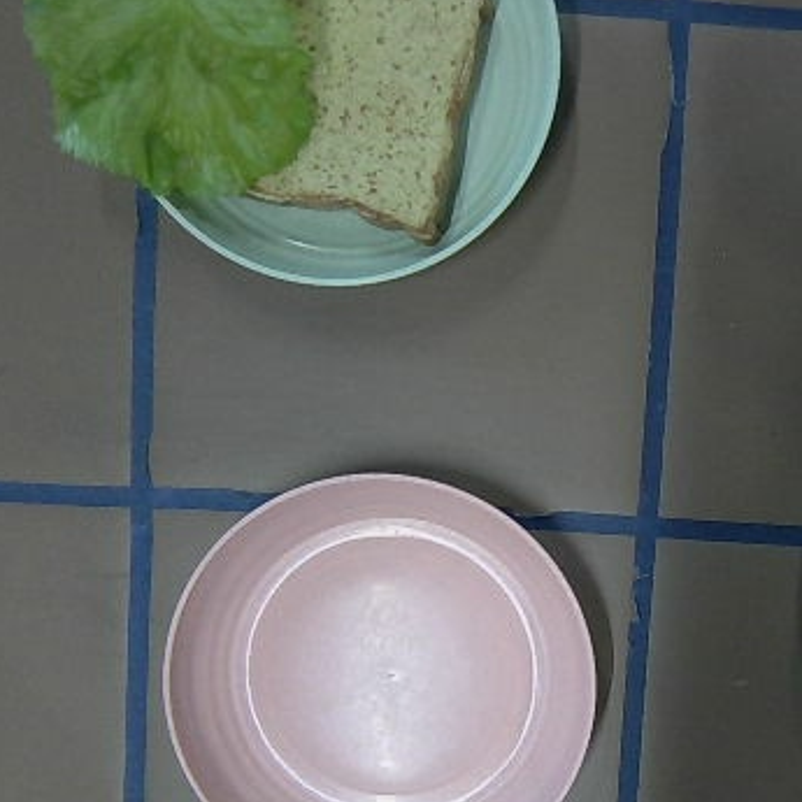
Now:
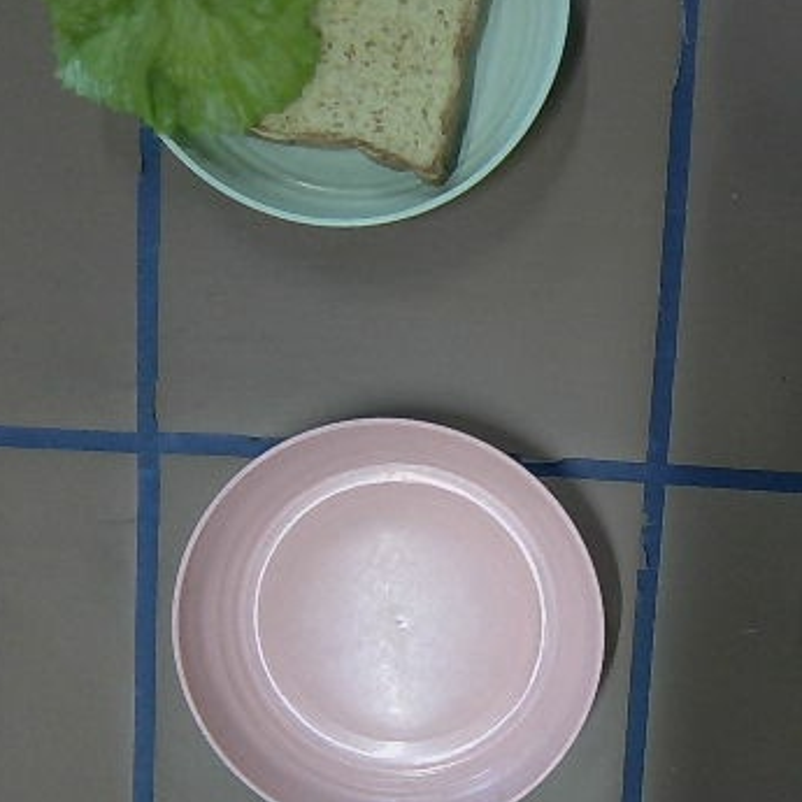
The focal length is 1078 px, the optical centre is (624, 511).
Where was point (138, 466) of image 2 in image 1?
[131, 520]
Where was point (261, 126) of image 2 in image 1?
[257, 188]
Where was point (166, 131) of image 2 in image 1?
[162, 193]
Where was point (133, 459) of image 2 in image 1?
[126, 513]
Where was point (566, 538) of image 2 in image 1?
[557, 591]
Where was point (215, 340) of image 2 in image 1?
[209, 396]
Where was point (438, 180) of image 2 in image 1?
[431, 239]
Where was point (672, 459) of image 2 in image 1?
[664, 512]
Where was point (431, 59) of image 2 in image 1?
[424, 122]
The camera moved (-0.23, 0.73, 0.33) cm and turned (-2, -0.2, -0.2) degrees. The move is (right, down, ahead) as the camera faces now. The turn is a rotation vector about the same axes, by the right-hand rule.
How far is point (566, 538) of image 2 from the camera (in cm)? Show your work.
Match in image 1: (557, 591)
Lens distortion: small
Corrected for the turn = (557, 591) rotated by (2, 0.2, 0.2) degrees = (561, 553)
Shift in y = 553 − 538 = 15 px
Pixels from centre = 553 − 511 = 42 px
Depth = (focal length × move down − pixels from centre × move ahead) / shift = (1078 × 0.73 − 42 × 0.33) / 15 = (786.94 − 13.86) / 15 = 773.08 / 15 = 51.5 cm
